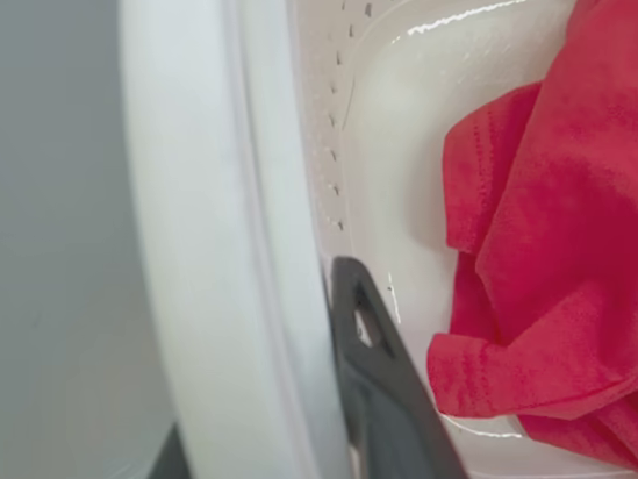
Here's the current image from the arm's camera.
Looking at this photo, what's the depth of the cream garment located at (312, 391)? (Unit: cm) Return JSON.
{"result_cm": null}
Locate the garment with one point. Return JSON.
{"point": [626, 229]}
Is point (6, 36) set back farther from the camera than point (451, 329)? Return JSON.
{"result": true}
Less than 40 centimetres from the camera: is that where point (20, 408) is? Return JSON.
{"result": true}
